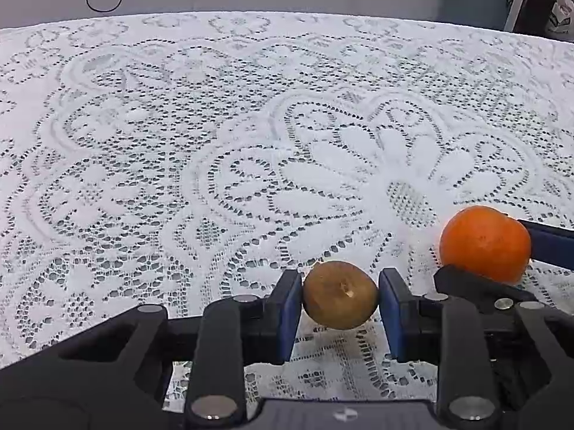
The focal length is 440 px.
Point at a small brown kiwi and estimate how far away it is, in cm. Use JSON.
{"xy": [341, 295], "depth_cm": 14.4}
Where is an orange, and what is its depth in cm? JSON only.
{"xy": [485, 243], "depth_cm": 18.6}
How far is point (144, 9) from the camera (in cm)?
130.1
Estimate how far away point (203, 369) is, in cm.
7.2
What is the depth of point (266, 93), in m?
0.318
